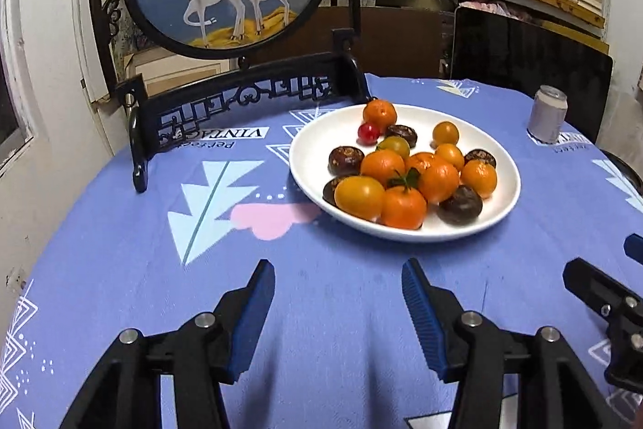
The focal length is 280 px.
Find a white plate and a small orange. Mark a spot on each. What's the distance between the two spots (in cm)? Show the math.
White plate: at (334, 129), depth ≈ 36.2 cm
Small orange: at (378, 112), depth ≈ 35.3 cm
Difference across the image ≈ 6.0 cm
Depth difference = 36.2 - 35.3 = 0.9 cm
Distance = √(difference across the image² + depth difference²) = √(6.0² + 0.9²) = 6.1 cm
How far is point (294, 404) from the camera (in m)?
0.138
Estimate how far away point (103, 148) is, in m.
0.976
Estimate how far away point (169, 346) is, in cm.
6.5
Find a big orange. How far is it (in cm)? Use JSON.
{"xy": [406, 207], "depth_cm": 22.4}
